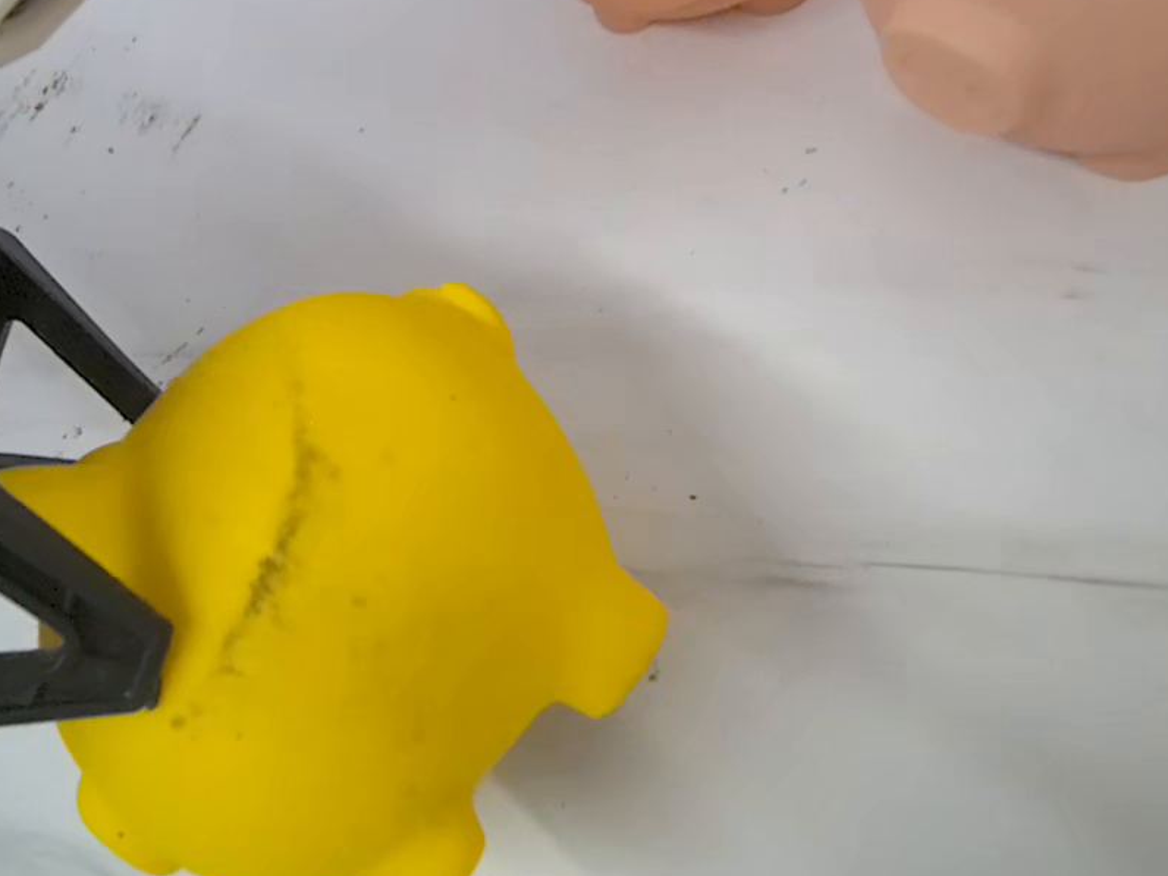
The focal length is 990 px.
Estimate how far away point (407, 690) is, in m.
0.166
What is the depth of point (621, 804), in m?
0.227
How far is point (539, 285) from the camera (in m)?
0.296
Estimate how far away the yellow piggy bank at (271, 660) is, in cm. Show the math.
True size ≈ 10.1 cm
Opposite edges: (79, 768), (588, 484)
Apparent size = √((588 − 79)² + (768 − 484)²) = 583 px
Depth = focal length × true size / apparent size = 990 × 10.1 / 583 = 17.2 cm
